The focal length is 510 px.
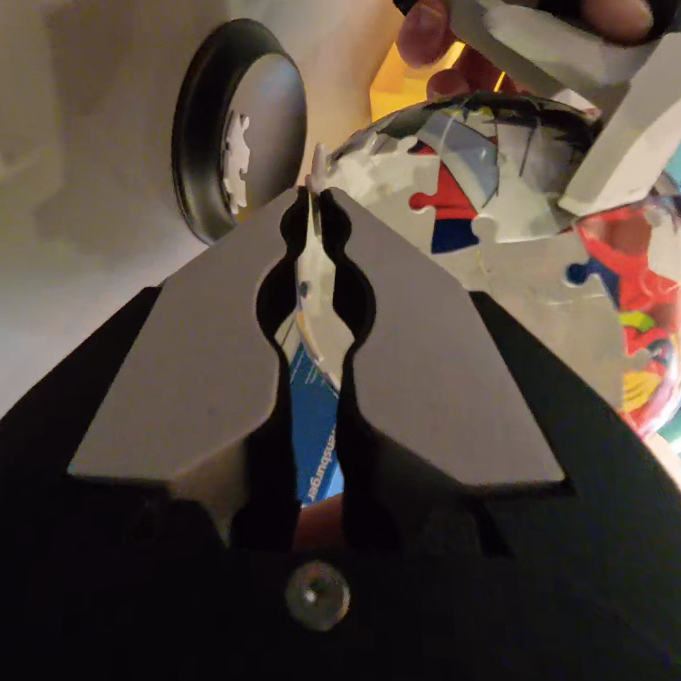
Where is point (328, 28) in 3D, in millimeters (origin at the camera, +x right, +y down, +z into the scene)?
(-6, -160, 237)

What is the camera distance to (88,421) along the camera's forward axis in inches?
2.85

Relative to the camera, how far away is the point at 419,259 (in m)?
0.103

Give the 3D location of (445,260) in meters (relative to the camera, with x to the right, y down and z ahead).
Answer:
(0.026, -0.021, 0.129)

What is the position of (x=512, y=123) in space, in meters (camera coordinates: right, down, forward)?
(0.046, -0.058, 0.129)

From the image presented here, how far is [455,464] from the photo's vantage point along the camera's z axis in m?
0.071

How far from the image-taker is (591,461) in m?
0.072

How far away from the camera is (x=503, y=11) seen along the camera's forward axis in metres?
0.128

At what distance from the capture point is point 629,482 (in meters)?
0.070

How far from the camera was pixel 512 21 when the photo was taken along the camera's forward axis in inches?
4.99

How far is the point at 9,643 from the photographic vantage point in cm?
5.1

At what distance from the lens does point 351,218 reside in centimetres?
11.3
